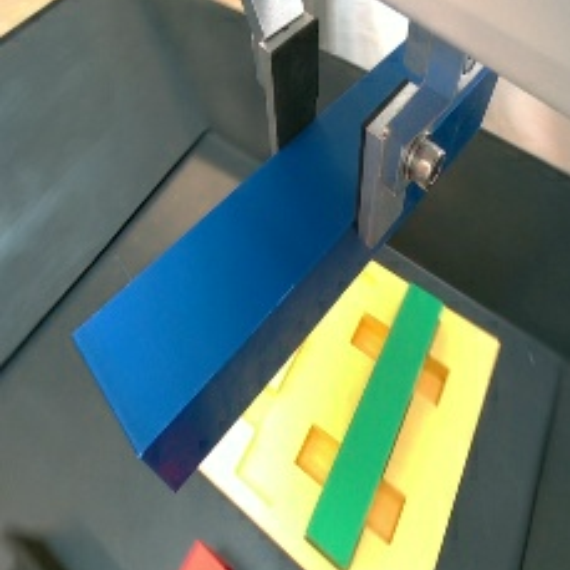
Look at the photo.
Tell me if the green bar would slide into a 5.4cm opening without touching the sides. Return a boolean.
True
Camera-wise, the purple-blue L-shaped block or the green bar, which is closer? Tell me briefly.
Going with the purple-blue L-shaped block.
